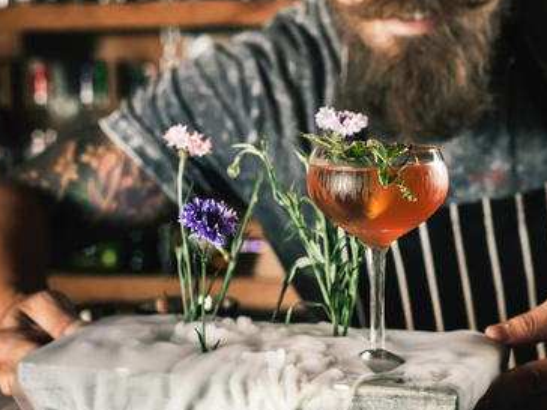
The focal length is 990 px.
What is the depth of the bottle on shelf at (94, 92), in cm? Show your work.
Opposite edges: (89, 62), (94, 122)
Real size ≈ 16.9 cm
Size in pixels = √((94 - 89)² + (122 - 62)²) = 60 px
Distance from the camera = focal length · real size / size in pixels = 990 · 16.9 / 60 = 278.9 cm
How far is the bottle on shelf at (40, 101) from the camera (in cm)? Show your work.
Opposite edges: (42, 59), (38, 154)
Real size ≈ 28.1 cm
Size in pixels = √((42 - 38)² + (154 - 59)²) = 95 px
Distance from the camera = focal length · real size / size in pixels = 990 · 28.1 / 95 = 292.8 cm
